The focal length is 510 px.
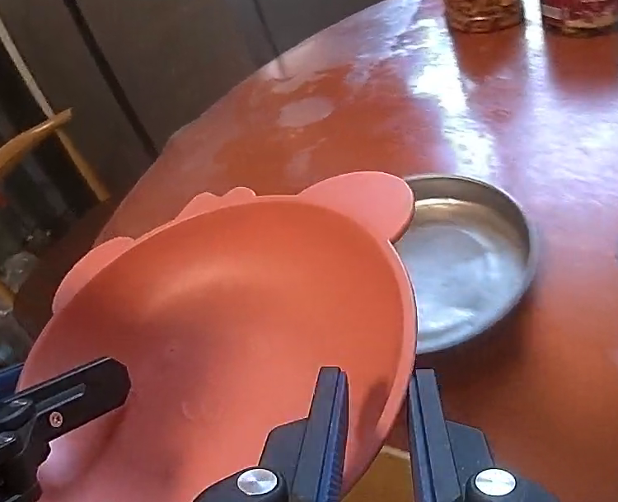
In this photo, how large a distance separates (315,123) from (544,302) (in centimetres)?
29.7

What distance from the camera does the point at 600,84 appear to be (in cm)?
37.4

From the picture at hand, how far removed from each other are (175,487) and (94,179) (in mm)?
1286

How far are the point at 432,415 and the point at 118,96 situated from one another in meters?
1.342

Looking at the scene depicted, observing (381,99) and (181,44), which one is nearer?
(381,99)

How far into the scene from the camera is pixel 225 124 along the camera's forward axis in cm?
55.2

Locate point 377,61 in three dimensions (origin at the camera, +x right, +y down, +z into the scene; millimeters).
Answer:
(73, -212, 537)

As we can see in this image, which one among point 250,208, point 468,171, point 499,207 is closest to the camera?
point 250,208

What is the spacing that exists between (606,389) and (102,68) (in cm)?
131.4

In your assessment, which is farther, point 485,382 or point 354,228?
point 485,382

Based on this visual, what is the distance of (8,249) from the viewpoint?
1.568 metres

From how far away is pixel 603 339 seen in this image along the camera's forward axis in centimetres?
22.3

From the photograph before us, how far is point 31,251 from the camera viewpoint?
5.123ft

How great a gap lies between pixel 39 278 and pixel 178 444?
1147 mm

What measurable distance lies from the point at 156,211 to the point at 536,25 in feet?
1.491

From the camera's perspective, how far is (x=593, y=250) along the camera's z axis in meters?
0.263

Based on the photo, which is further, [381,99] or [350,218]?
[381,99]

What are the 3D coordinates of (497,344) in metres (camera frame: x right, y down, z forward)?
(0.096, 0.049, 0.247)

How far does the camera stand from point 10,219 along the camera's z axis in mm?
1570

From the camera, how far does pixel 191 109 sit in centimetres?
114.3

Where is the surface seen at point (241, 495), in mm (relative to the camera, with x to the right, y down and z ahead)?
(-12, 40, 77)

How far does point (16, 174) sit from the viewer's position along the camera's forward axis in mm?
1570

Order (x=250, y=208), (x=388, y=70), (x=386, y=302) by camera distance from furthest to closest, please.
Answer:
(x=388, y=70) > (x=250, y=208) > (x=386, y=302)
